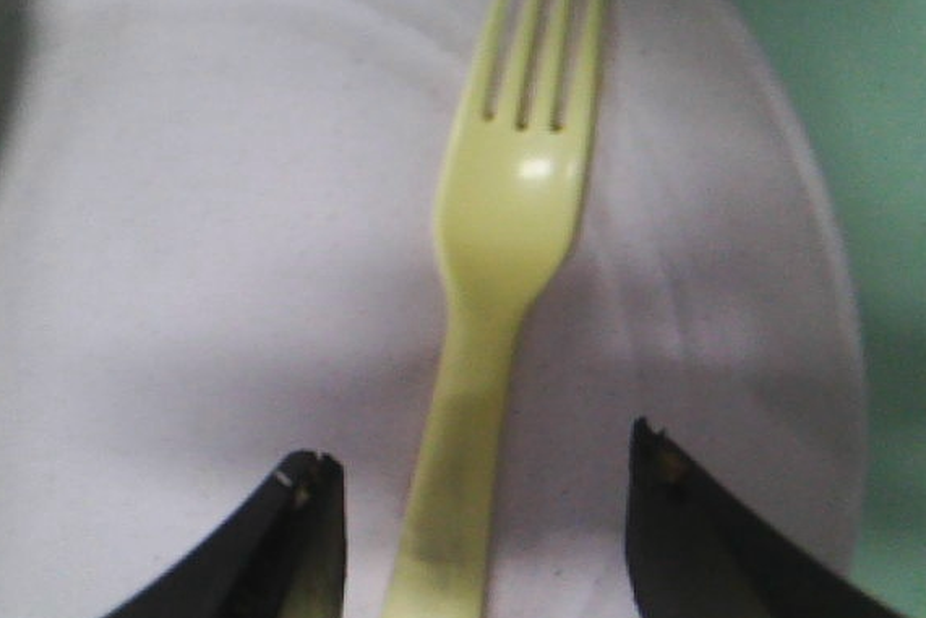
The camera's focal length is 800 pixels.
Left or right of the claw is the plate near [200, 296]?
Left, as far as I can tell.
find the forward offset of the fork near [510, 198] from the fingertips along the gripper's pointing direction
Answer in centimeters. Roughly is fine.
Still 4 centimeters.
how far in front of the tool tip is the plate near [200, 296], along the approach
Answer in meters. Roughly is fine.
Roughly 0.05 meters.
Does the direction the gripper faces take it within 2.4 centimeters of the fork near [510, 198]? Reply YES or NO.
NO
